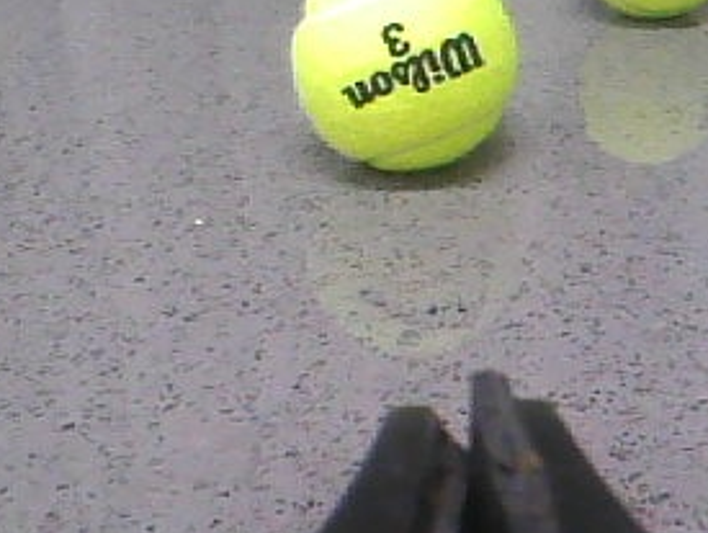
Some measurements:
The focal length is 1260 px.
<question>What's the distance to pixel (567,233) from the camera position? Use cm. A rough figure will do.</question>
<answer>35 centimetres</answer>
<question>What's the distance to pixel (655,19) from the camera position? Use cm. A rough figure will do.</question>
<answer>52 centimetres</answer>
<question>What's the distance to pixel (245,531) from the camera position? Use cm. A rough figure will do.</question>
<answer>25 centimetres</answer>
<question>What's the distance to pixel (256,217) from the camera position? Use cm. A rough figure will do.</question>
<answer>37 centimetres</answer>
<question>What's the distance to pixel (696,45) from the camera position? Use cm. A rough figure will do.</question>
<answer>49 centimetres</answer>
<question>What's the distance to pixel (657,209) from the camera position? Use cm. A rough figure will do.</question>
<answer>36 centimetres</answer>
